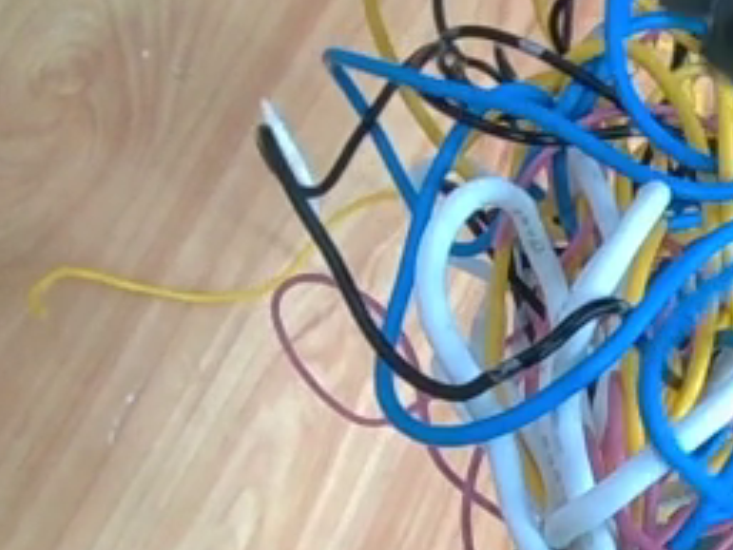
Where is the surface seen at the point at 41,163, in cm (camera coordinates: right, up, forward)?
(-7.1, 2.4, 30.3)

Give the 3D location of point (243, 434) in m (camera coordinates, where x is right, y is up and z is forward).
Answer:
(-0.029, -0.040, 0.315)

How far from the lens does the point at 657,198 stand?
4.20 inches

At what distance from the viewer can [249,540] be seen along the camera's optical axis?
0.31 m

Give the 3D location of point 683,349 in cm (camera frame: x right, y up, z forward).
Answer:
(2.8, -0.6, 10.6)

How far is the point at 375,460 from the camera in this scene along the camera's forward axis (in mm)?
329

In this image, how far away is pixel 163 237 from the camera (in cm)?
31.3

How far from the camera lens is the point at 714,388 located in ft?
0.33

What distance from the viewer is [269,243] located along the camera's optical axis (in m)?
0.33

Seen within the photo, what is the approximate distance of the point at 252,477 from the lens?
0.31 m

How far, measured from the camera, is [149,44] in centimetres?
31.8

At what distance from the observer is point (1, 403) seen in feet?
0.96
